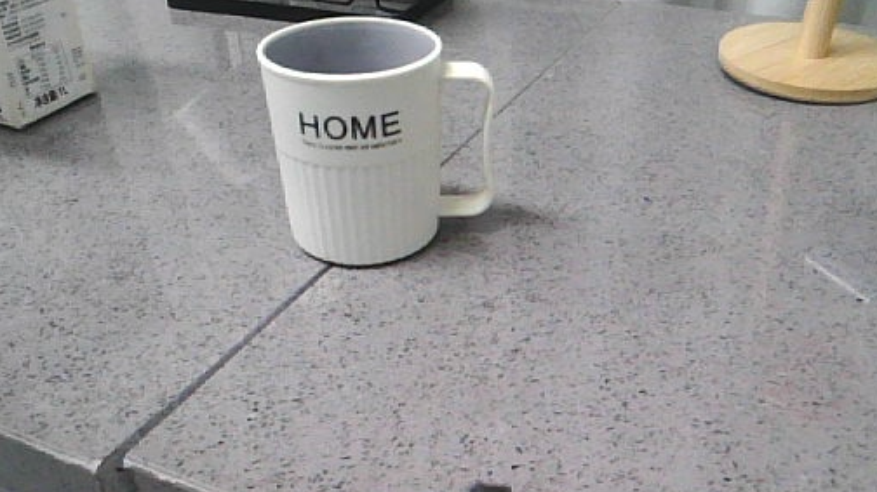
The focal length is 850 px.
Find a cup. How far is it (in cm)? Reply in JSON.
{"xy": [352, 82], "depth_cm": 35.5}
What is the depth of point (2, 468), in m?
0.342
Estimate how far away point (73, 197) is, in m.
0.477
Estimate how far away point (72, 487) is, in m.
0.324
